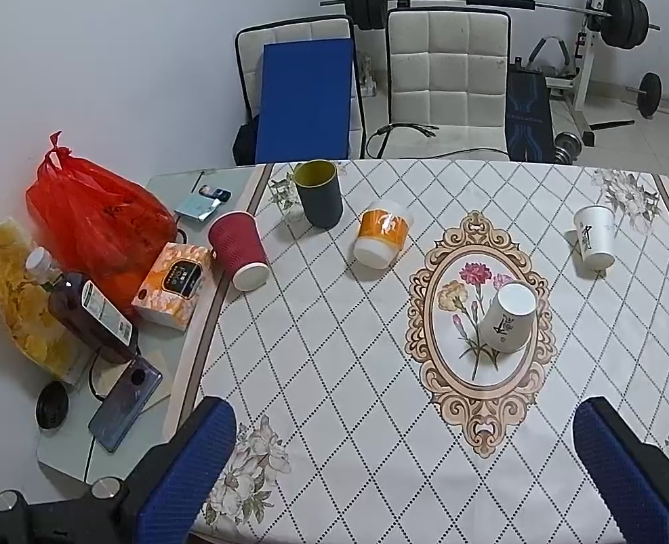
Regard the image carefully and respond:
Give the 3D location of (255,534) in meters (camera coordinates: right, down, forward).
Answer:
(-0.113, 0.327, 0.444)

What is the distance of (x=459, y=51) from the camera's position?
1.162 meters

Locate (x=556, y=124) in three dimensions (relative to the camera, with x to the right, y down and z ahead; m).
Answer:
(1.201, -0.833, 1.956)

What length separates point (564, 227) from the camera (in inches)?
25.18

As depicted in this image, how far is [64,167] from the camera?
22.54 inches

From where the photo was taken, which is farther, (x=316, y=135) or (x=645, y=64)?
(x=645, y=64)

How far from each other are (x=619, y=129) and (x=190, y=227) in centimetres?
235.0

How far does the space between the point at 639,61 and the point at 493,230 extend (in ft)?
7.702

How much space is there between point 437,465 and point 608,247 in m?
0.416

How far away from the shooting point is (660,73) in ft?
6.009

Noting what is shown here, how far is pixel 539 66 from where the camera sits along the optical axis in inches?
80.12

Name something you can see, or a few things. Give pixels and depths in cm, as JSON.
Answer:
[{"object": "orange cup", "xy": [383, 236], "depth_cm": 61.2}, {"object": "oval flower medallion", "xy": [478, 401], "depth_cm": 49.9}, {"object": "red cup", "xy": [238, 249], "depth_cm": 64.3}, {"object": "dark cup", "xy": [320, 194], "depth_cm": 66.2}, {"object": "white cup", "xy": [508, 317], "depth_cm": 47.6}, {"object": "table", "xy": [332, 428], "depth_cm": 51.6}]

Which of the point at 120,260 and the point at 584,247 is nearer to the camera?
the point at 584,247

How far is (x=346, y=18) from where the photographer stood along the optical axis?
1168 mm

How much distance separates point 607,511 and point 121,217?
84.7 centimetres

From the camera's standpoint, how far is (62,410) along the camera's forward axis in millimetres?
586

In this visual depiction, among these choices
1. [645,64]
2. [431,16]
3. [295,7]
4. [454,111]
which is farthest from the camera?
[645,64]

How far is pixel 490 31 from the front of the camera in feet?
3.562
